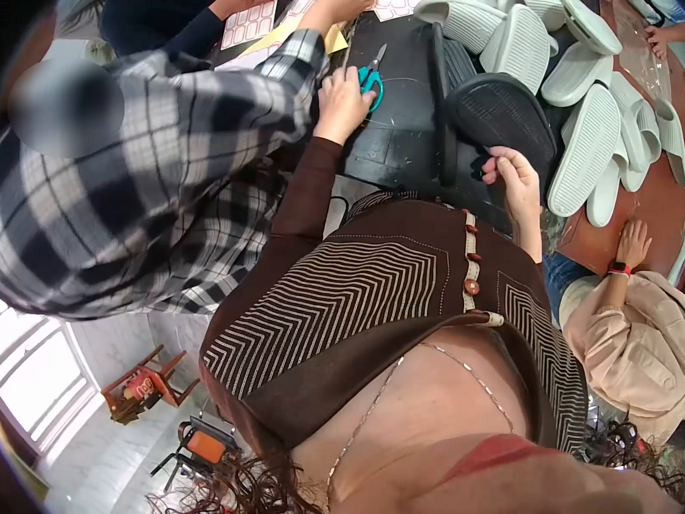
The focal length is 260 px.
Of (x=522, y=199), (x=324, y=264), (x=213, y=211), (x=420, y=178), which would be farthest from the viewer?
(x=420, y=178)

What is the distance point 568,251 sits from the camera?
0.424 metres

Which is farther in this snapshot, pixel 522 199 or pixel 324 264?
pixel 522 199

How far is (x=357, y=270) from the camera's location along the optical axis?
205 millimetres

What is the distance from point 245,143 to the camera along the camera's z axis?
0.754 ft

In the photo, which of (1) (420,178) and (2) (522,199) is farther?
(1) (420,178)

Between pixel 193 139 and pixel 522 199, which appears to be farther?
pixel 522 199

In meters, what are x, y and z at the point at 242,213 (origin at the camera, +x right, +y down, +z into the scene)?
(-0.165, -0.070, 0.406)

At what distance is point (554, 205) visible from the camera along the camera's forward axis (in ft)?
1.242

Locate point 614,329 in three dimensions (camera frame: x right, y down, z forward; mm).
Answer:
(536, 146, 292)

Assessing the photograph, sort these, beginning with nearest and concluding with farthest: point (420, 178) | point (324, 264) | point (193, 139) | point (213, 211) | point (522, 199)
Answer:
point (193, 139) → point (324, 264) → point (522, 199) → point (213, 211) → point (420, 178)

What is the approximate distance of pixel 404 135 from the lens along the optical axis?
0.432 metres

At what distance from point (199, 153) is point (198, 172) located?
16 mm

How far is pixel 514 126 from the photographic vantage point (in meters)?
0.284

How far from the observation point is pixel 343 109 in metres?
0.339

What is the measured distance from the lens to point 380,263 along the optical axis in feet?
0.687

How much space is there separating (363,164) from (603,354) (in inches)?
25.01

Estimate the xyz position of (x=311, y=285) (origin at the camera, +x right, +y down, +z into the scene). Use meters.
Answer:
(-0.023, 0.021, 0.197)

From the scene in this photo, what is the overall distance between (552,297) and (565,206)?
1.374ft

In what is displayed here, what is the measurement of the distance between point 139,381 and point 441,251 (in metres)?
2.878

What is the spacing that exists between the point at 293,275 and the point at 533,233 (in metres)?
0.334

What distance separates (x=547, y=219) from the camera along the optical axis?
0.415 m

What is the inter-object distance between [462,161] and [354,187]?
91.5 centimetres
